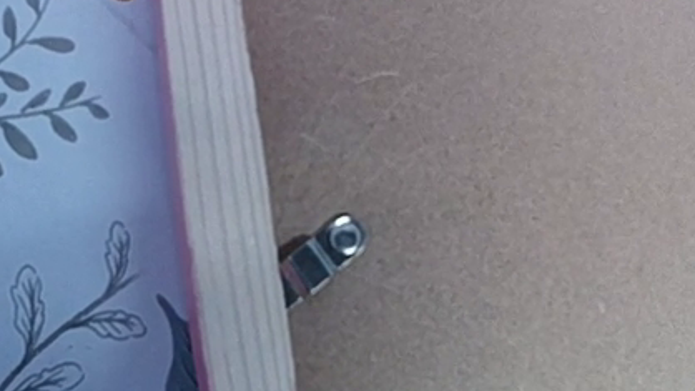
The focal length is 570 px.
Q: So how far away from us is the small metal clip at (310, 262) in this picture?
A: Around 11.0 centimetres.
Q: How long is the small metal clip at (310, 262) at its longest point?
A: Around 2.0 centimetres.
